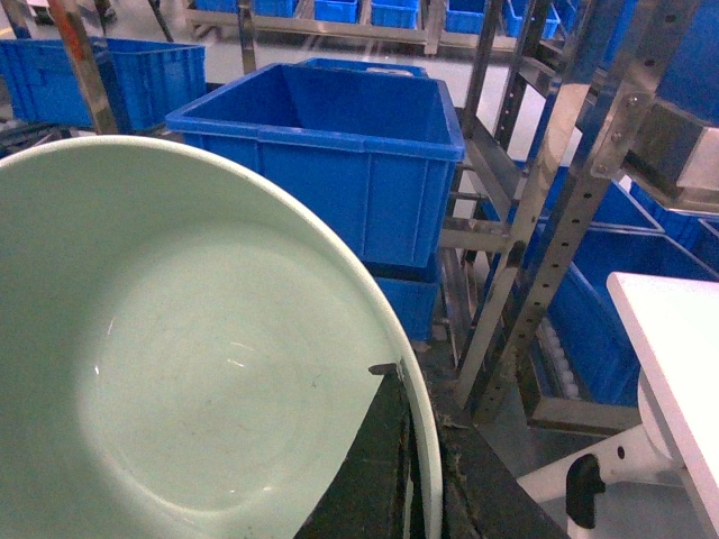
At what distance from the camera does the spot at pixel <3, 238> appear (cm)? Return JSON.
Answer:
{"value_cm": 9.2}
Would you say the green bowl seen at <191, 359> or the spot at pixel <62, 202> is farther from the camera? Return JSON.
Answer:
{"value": "green bowl seen at <191, 359>"}
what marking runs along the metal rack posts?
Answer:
rows of small holes
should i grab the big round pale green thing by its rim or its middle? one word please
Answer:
rim
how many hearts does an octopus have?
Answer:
three hearts
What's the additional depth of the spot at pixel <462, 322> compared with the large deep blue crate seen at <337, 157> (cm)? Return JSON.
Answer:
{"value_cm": 65.4}
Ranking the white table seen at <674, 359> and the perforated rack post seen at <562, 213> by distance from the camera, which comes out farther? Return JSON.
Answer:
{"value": "perforated rack post"}
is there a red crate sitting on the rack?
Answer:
no, the crates on the rack are blue.
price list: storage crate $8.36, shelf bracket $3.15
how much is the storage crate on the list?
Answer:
it's $8.36
